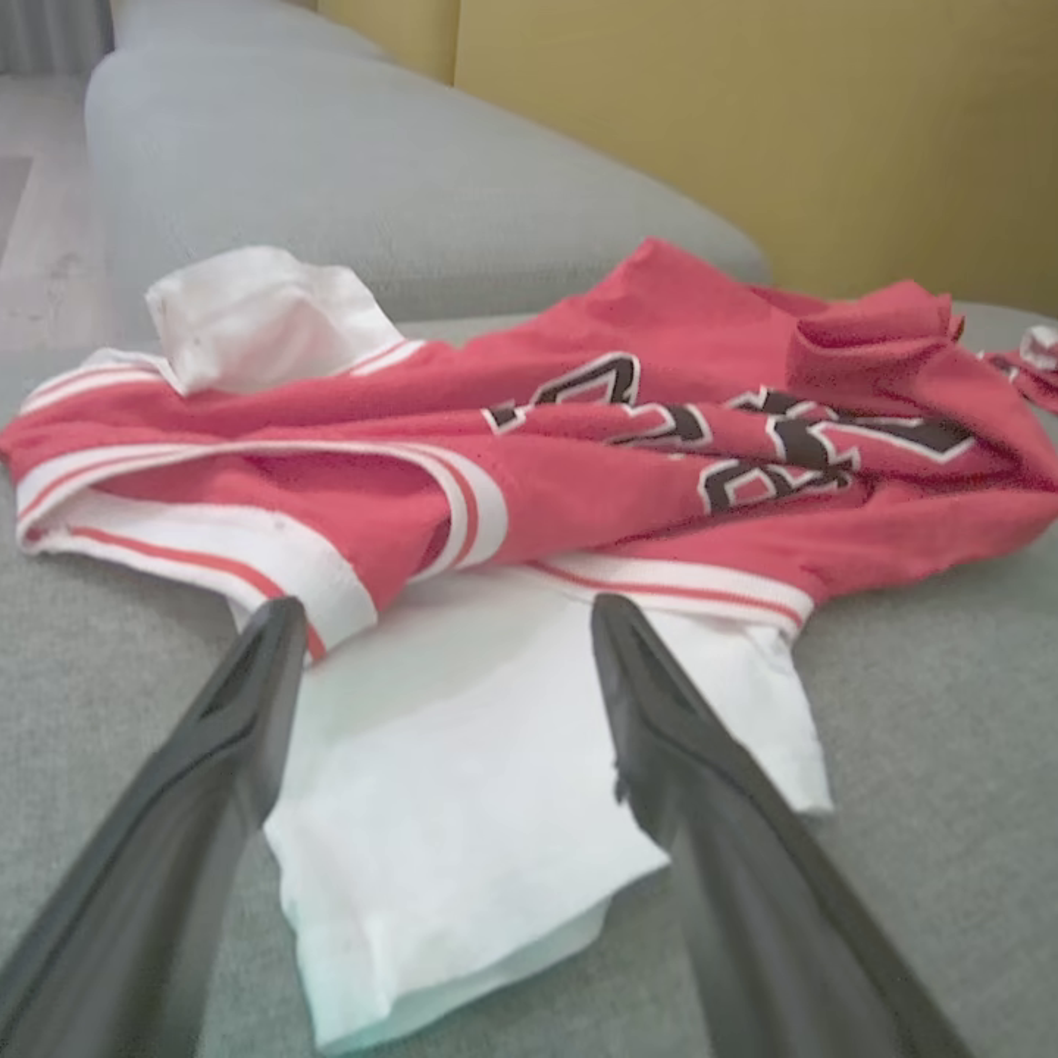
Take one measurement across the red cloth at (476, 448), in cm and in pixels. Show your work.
True size ≈ 31.1 cm
Opposite edges: (14, 478), (1030, 413)
Apparent size = √((1030 - 14)² + (478 - 413)²) = 1018 px
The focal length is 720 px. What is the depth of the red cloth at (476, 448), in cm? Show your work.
Depth = focal length × true size / apparent size = 720 × 31.1 / 1018 = 22.0 cm
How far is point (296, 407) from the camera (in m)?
0.23
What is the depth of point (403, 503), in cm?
17.5
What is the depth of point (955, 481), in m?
0.24
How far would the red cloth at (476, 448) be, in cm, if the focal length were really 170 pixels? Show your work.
Depth = focal length × true size / apparent size = 170 × 31.1 / 1018 = 5.2 cm
